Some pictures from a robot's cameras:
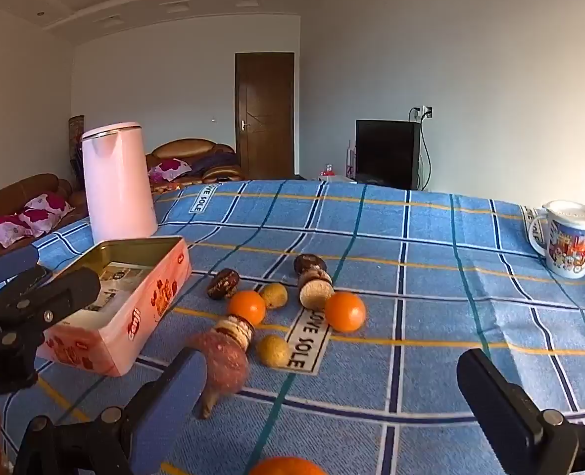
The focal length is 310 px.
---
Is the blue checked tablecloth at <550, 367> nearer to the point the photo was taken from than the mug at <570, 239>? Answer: yes
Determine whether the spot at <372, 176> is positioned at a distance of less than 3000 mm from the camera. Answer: yes
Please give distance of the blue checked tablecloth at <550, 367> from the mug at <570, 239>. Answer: about 226 mm
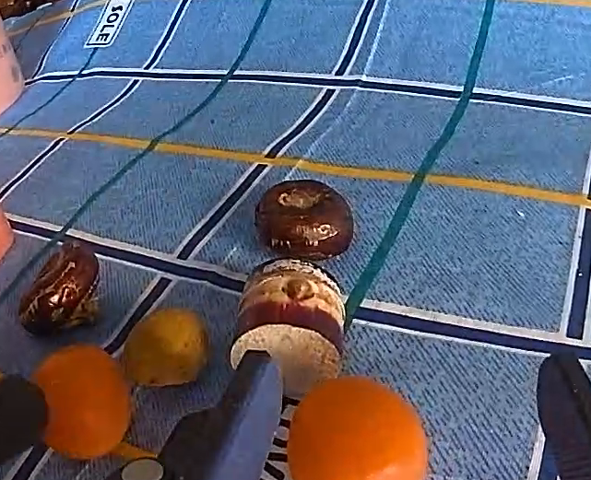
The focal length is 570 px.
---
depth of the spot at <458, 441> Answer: about 151 mm
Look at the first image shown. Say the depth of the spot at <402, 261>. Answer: about 377 mm
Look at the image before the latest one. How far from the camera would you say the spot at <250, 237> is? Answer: about 480 mm
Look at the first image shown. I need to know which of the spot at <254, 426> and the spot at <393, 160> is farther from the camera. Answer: the spot at <393, 160>
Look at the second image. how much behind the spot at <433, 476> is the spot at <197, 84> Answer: about 219 mm
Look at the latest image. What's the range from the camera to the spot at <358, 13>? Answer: about 343 mm
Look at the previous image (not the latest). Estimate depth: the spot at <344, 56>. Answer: about 2648 mm
